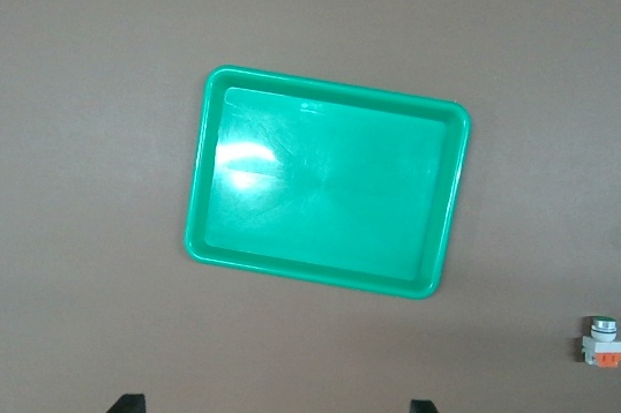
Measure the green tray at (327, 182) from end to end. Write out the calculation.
Physical size ~ 33.5 cm
Edges: (197, 160), (454, 203)
Size in the image = sqrt((454 - 197)**2 + (203 - 160)**2) = 261 px
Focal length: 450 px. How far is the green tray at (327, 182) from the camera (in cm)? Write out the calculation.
Depth = focal length * physical size / size in the image = 450 * 33.5 / 261 = 57.8 cm
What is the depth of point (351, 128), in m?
0.58
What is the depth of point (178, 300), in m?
0.62
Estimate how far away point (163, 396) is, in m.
0.64
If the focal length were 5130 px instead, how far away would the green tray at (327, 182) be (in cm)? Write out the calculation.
Depth = focal length * physical size / size in the image = 5130 * 33.5 / 261 = 658.4 cm
